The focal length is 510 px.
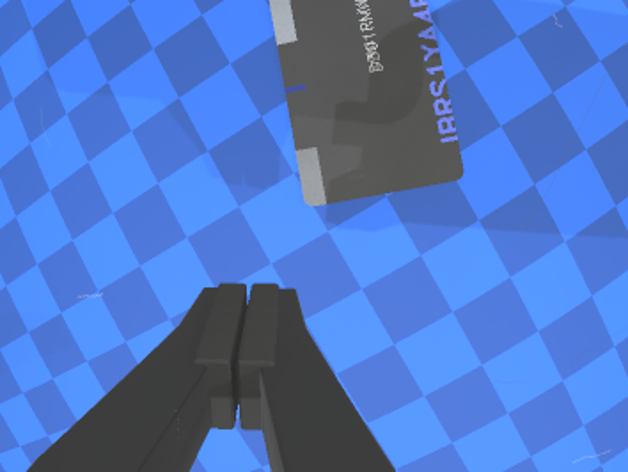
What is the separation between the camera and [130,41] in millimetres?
173

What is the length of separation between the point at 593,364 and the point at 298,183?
125mm

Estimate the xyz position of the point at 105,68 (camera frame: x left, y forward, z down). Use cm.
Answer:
(8.1, 17.5, -6.3)

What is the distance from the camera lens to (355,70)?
16.1 centimetres

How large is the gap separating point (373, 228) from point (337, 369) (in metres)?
0.051

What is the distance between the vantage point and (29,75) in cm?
18.1

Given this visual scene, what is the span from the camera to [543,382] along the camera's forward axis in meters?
0.164

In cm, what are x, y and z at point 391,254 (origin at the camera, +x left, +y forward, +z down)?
(-2.6, 16.7, 0.6)

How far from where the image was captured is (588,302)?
159mm

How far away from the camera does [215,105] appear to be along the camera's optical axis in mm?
170

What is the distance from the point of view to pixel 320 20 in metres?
0.161

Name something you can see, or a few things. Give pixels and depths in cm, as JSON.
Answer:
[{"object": "card", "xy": [362, 75], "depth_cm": 16.1}]

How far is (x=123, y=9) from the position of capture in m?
0.172
